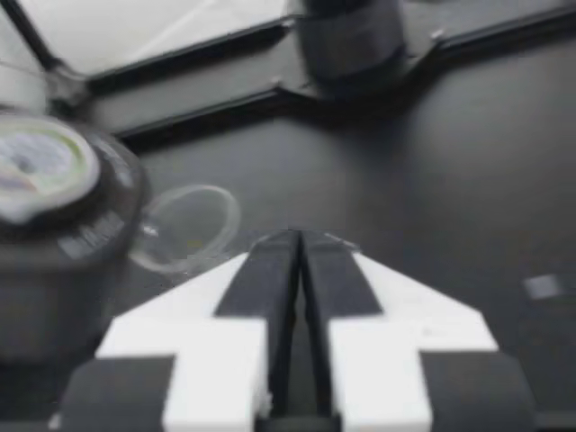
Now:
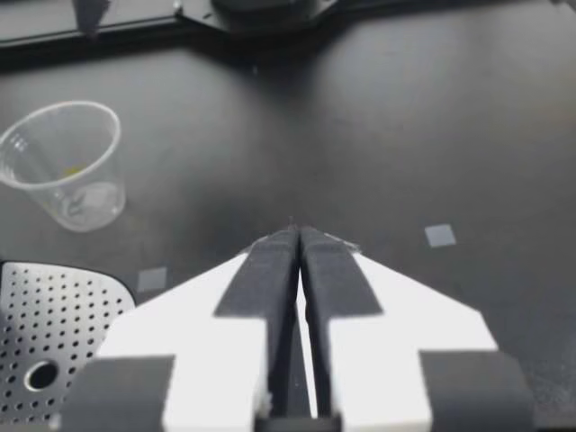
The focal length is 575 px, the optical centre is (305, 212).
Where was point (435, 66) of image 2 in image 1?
[527, 108]
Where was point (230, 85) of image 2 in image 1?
[329, 150]
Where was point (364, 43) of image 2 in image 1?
[454, 93]
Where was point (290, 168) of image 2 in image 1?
[391, 228]
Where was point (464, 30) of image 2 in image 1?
[555, 67]
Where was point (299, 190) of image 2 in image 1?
[401, 249]
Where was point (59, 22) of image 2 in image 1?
[174, 106]
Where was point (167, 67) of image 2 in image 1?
[271, 138]
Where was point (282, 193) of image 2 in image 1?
[385, 253]
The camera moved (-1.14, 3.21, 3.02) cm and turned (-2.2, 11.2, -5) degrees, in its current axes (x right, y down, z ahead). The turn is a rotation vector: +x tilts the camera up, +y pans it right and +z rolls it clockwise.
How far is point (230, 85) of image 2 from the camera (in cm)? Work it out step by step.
Same point in image 1: (329, 150)
Lens distortion: small
Corrected for the turn = (329, 150) rotated by (2.2, -11.2, 5) degrees = (222, 124)
Disparity in y = 124 - 85 = 39 px
Pixels from centre = 124 - 212 = -88 px
Depth = (focal length * move down - pixels from centre * move ahead) / disparity = (575 * 3.21 - (-88) * 3.02) / 39 = (1845.75 - (-265.76)) / 39 = 2111.51 / 39 = 54.1 cm
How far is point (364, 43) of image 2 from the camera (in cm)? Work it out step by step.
Same point in image 1: (454, 93)
Lens distortion: small
Corrected for the turn = (454, 93) rotated by (2.2, -11.2, 5) degrees = (350, 82)
Disparity in y = 82 - 43 = 39 px
Pixels from centre = 82 - 212 = -130 px
Depth = (focal length * move down - pixels from centre * move ahead) / disparity = (575 * 3.21 - (-130) * 3.02) / 39 = (1845.75 - (-392.6)) / 39 = 2238.35 / 39 = 57.4 cm
